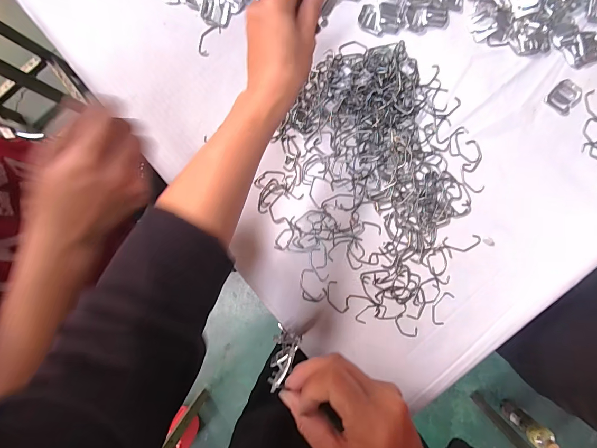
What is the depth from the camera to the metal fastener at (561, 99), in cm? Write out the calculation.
Opposite edges: (575, 83), (554, 109)
Actual span parallel to the image plane ≈ 4.0 cm
Span in the image = √((575 − 554)² + (109 − 83)²) = 33 px
Focal length ≈ 320 px
Depth = focal length × actual span ÷ span in the image = 320 × 4.0 ÷ 33 = 38.8 cm
